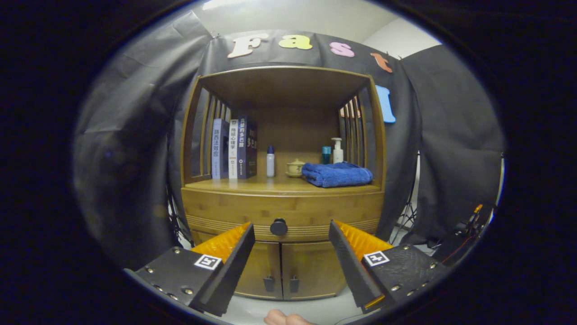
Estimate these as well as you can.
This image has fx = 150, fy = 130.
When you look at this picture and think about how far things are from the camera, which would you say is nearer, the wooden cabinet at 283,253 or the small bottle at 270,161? The wooden cabinet
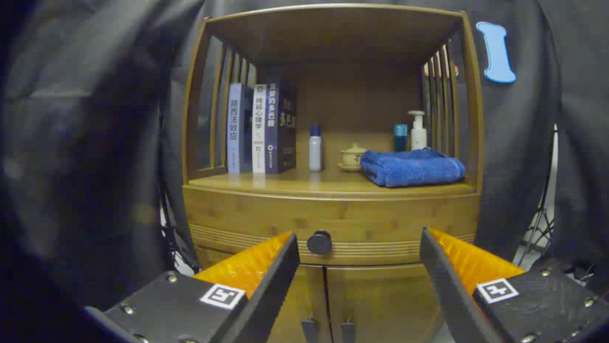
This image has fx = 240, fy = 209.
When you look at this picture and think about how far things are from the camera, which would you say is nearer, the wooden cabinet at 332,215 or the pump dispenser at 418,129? The wooden cabinet
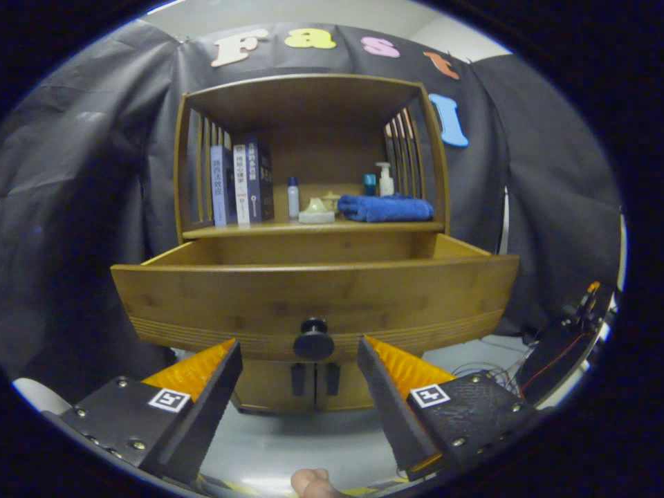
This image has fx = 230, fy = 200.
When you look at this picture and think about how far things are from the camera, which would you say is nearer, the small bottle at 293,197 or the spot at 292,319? The spot at 292,319
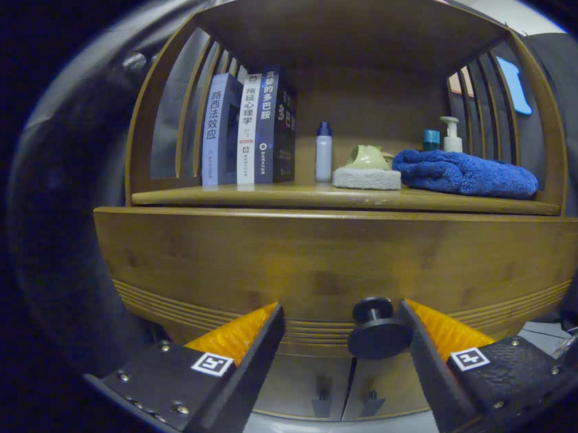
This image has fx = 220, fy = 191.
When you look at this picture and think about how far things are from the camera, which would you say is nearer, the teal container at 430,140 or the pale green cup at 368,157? The pale green cup
